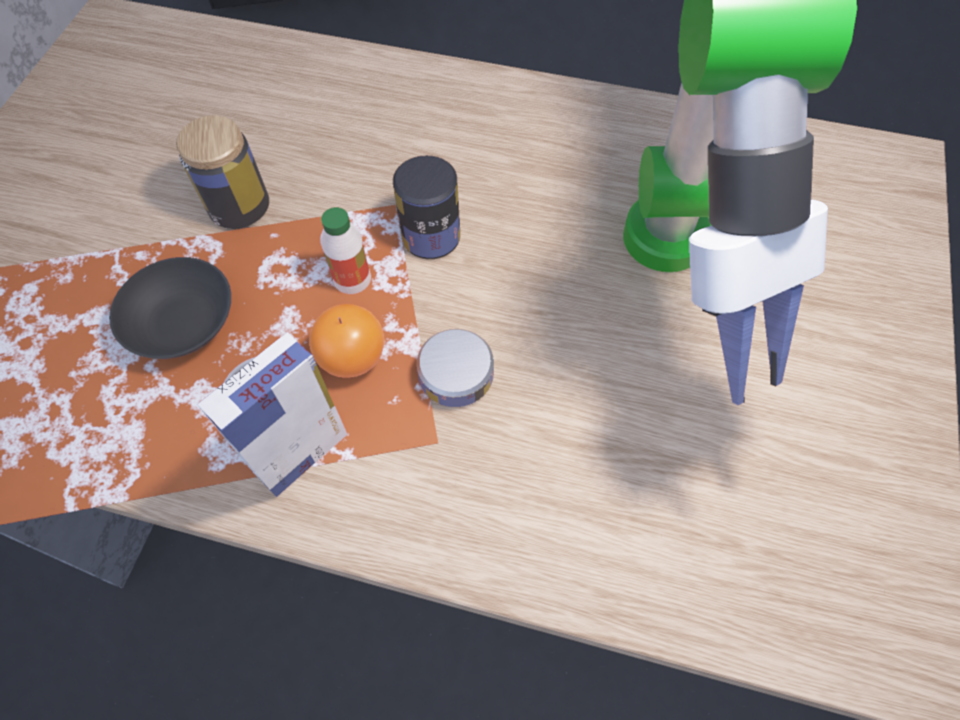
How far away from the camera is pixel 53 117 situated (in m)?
1.029

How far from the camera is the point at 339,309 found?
0.783 metres

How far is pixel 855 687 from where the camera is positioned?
666 mm

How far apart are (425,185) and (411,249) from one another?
0.100 metres

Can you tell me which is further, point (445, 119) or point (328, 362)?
point (445, 119)

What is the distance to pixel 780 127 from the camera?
18.78 inches

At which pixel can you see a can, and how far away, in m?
(427, 206), 0.811 m

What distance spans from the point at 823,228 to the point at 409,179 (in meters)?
0.449

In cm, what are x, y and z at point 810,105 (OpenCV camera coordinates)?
(106.1, -81.7, 233.2)

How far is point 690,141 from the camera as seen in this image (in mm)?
738

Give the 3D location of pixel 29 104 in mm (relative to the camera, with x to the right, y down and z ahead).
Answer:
(-646, -366, 1042)

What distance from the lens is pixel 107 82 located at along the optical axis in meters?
1.062

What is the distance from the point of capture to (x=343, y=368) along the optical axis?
0.776 meters

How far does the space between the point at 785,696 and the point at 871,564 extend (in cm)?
15.7

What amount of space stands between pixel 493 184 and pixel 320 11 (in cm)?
199.9

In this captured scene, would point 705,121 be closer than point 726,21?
No

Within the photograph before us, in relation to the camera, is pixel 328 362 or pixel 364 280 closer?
pixel 328 362

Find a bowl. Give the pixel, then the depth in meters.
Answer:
(170,308), 0.866 meters

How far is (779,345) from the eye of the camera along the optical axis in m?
0.592
